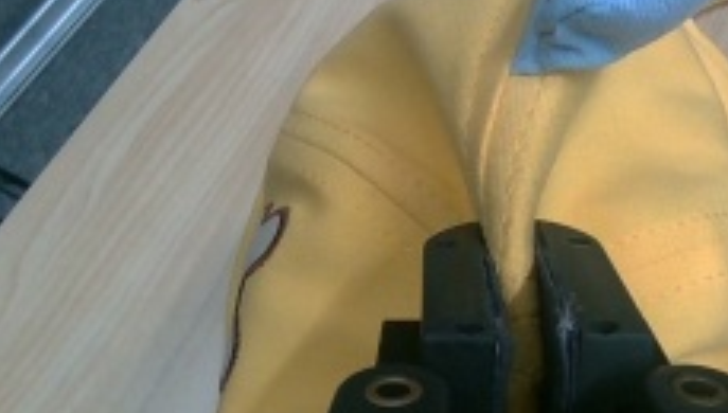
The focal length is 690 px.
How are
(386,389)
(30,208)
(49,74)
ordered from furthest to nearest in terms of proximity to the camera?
(49,74) > (30,208) > (386,389)

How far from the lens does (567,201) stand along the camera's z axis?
13.0 centimetres

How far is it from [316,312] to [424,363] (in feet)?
0.231

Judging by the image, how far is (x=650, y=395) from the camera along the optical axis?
67 mm

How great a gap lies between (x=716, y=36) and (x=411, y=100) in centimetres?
29.5

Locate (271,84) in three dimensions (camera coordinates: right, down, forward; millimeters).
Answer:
(-52, -70, 413)

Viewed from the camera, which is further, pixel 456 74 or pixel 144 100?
pixel 144 100

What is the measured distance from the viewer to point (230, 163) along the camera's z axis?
40.3 centimetres

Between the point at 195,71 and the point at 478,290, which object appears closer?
the point at 478,290

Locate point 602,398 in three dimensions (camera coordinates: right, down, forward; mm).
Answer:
(28, 22, 76)

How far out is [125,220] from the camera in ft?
1.325

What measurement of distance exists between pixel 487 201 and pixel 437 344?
0.113 ft

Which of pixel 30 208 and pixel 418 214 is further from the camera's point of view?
pixel 30 208

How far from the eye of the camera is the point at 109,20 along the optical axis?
47.52 inches

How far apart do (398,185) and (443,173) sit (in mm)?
12

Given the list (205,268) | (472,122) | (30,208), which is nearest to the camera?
(472,122)

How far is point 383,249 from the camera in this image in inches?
5.79

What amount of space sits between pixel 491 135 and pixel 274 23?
1.100 feet

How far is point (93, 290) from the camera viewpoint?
1.294 ft

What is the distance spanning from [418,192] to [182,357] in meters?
0.264

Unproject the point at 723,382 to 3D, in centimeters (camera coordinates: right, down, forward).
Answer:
(3.8, 1.9, 6.8)

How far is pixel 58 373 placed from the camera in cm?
38.4

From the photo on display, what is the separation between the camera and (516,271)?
0.097 m
